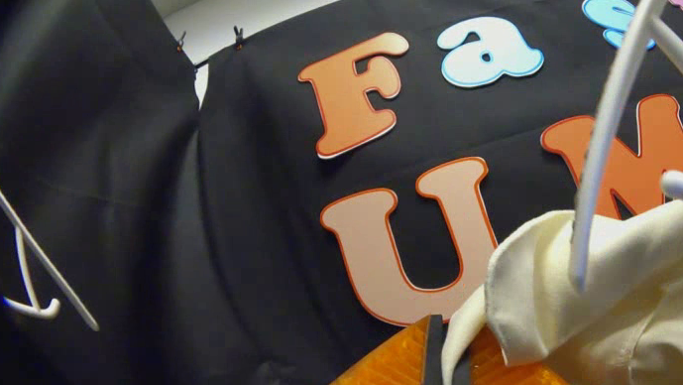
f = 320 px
Find the depth of the spot at pixel <479, 108>. Answer in inches. -> 21.6 inches
Find the depth of the spot at pixel <318, 178>. Answer in inches. -> 26.0 inches
Find the depth of the spot at pixel <285, 75>. Answer in inches. -> 30.5 inches
Find the depth of the spot at pixel <254, 362>. Answer in inches. -> 21.2 inches
Find the depth of the spot at pixel <508, 213>. Answer in inches. -> 18.6 inches
Find the depth of the spot at pixel <411, 227>. Answer in inches. -> 21.3 inches
